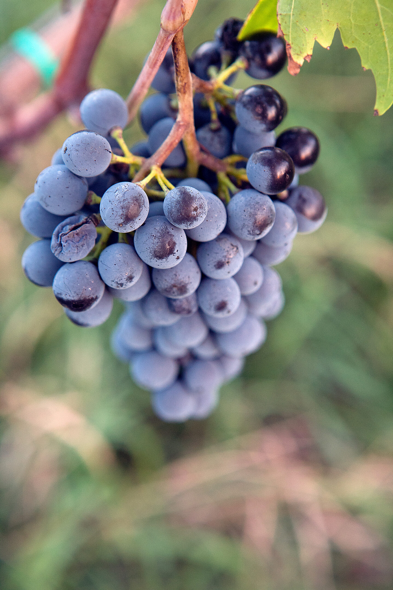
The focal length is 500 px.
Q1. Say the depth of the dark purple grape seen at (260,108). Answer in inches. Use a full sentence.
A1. In camera coordinates, the dark purple grape seen at (260,108) has a depth of 5.2 in.

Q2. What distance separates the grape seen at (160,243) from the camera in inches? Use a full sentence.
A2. The scene depth at the grape seen at (160,243) is 5.0 in.

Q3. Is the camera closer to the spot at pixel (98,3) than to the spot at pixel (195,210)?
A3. no

